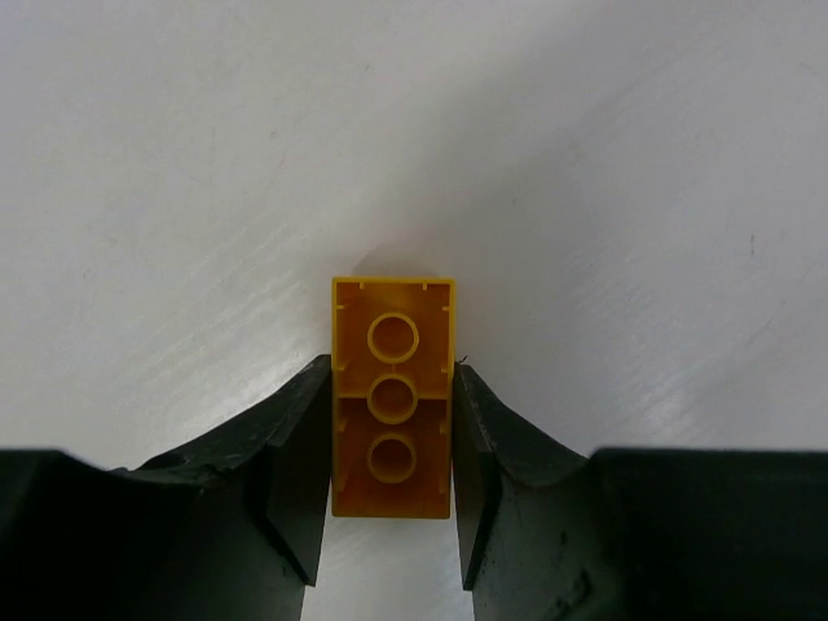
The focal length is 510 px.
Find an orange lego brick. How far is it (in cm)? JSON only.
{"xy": [392, 361], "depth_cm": 13.1}
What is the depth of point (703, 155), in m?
0.14
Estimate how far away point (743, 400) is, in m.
0.15
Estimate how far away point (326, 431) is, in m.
0.13
